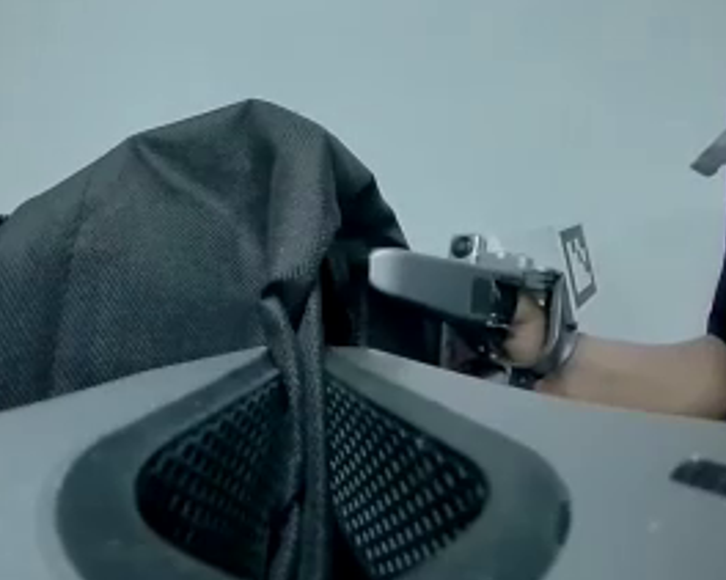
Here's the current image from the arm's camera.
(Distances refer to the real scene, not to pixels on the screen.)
> Pixel x=20, y=6 to pixel x=380, y=61, how far?
130.2 centimeters
> How far is pixel x=290, y=9 to pixel x=226, y=45?
20.4 centimeters
> What's the camera's distance to pixel x=226, y=45?
93.6 centimeters
> How far is pixel x=485, y=9 from where the picture was taken?
88.5 centimeters
> Let me know the depth of pixel x=474, y=37.
90.7 centimeters
